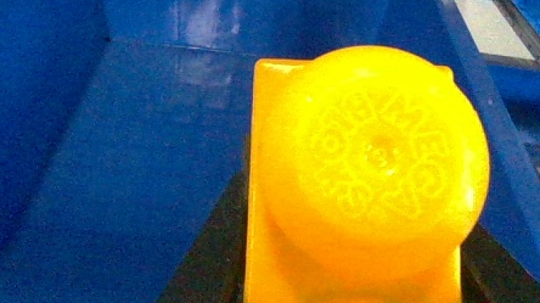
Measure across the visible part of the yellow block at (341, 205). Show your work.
Real span ≈ 3.2 cm
Edges: (248, 201), (481, 212)
Apparent span = sqrt((481 - 248)^2 + (212 - 201)^2) = 233 px
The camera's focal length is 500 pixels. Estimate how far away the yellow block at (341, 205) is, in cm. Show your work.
Depth = focal length * real span / apparent span = 500 * 3.2 / 233 = 6.9 cm
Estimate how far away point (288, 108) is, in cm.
6.7
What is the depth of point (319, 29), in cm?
56.2
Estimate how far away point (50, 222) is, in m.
0.391
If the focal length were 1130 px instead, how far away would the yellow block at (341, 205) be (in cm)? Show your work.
Depth = focal length * real span / apparent span = 1130 * 3.2 / 233 = 15.5 cm
